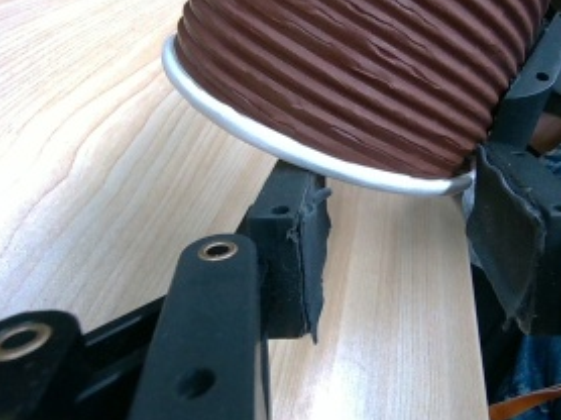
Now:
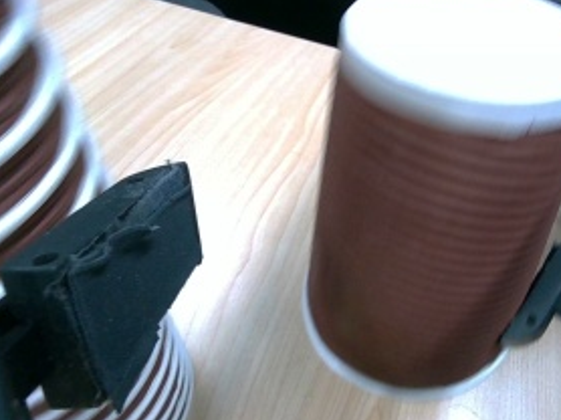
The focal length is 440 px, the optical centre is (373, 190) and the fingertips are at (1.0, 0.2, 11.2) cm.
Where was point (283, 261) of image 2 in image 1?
[120, 184]
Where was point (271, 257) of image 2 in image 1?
[102, 177]
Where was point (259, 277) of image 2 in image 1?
[82, 197]
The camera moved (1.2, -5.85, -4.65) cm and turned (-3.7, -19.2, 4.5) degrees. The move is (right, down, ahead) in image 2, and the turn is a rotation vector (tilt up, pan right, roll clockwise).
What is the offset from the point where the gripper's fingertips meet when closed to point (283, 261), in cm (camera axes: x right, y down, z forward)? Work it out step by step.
Match in image 1: (120, 184)
Lens distortion: small
With the camera's turn undone = (120, 184) rotated by (3.7, 19.2, -4.5) degrees = (289, 170)
Disparity in y = 170 - 261 = -91 px
Pixels from centre = 170 - 190 = -20 px
Depth = (focal length · move down - pixels from centre · move ahead) / disparity = (440 · (-5.85) - (-20) · (-4.65)) / (-91) = (-2574 - 93) / (-91) = -2667 / (-91) = 29.3 cm
Right of the camera = (x - centre x) · depth / focal length = (283 - 373) · 29.3 / 440 = -6.0 cm
Down from the camera = (y - centre y) · depth / focal length = (261 - 190) · 29.3 / 440 = 4.7 cm
From the fingertips = (right, down, depth) - fingertips = (-6.0, 4.7, 29.3) - (1.0, 0.2, 11.2) = (-7.0, 4.5, 18.1) cm
Would the fingertips close on that exact spot? no
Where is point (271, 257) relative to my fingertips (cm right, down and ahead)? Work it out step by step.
Match in image 1: (102, 177)
Lens distortion: small
With the camera's turn undone = (102, 177) rotated by (3.7, 19.2, -4.5) degrees = (274, 165)
Disparity in y = 165 - 257 = -92 px
Pixels from centre = 165 - 190 = -25 px
Depth = (focal length · move down - pixels from centre · move ahead) / disparity = (440 · (-5.85) - (-25) · (-4.65)) / (-92) = (-2574 - 116.25) / (-92) = -2690.25 / (-92) = 29.2 cm
Right of the camera = (x - centre x) · depth / focal length = (271 - 373) · 29.2 / 440 = -6.8 cm
Down from the camera = (y - centre y) · depth / focal length = (257 - 190) · 29.2 / 440 = 4.4 cm
From the fingertips = (right, down, depth) - fingertips = (-6.8, 4.4, 29.2) - (1.0, 0.2, 11.2) = (-7.8, 4.2, 18.0) cm
Would the fingertips close on that exact spot? no
